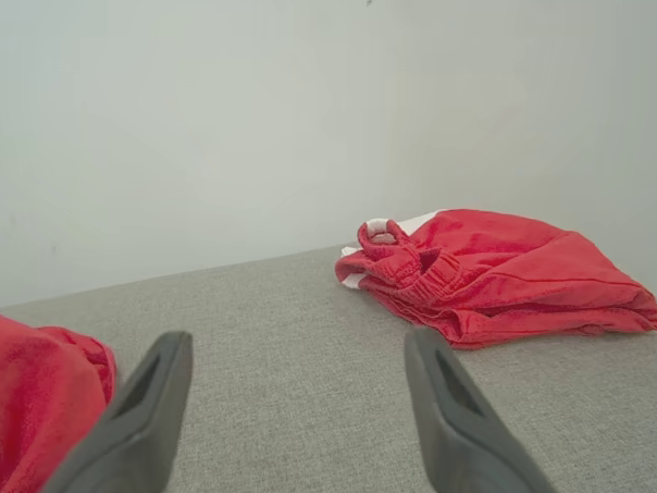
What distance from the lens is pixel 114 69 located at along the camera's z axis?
564 mm

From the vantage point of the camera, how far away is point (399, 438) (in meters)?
0.248

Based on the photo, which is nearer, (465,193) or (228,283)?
(228,283)

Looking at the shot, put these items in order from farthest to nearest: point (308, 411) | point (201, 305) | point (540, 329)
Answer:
point (201, 305) > point (540, 329) > point (308, 411)

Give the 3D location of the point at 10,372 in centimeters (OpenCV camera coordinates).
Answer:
(-14.2, 5.6, 22.8)

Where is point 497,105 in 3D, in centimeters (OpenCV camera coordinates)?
(19.9, -16.4, 66.1)

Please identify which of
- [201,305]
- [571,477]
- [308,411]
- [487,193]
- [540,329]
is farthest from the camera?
[487,193]

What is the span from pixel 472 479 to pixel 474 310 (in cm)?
24.1

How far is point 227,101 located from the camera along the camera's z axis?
1.959 feet

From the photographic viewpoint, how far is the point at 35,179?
57.6cm

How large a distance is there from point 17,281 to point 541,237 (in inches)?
21.71

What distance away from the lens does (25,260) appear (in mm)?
597

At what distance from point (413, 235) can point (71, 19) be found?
401mm

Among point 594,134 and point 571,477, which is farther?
point 594,134

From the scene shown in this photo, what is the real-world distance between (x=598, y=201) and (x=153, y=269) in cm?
58.2

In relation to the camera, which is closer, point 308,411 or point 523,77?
point 308,411

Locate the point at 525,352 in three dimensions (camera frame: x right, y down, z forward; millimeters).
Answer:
(116, 61, 307)

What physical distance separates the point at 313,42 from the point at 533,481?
1.914ft

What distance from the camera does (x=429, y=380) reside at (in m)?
0.093

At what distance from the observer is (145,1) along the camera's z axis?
555mm

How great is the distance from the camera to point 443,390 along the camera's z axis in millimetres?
91

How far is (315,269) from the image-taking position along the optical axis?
1.467 ft

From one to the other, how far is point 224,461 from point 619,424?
193 mm
